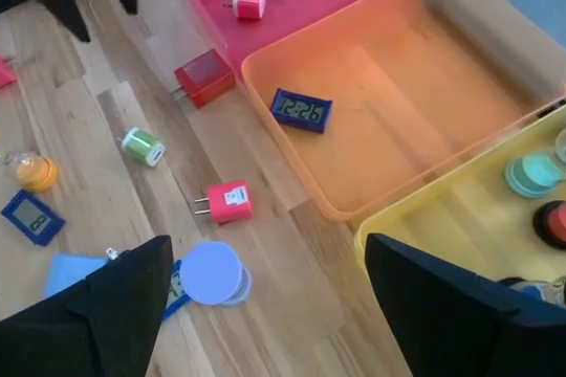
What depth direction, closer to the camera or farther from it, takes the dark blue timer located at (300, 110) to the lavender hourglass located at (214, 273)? closer
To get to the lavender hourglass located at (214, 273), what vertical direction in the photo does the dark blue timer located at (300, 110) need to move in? down
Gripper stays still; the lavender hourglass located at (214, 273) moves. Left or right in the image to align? right
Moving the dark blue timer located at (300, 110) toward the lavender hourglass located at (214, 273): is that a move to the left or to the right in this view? left
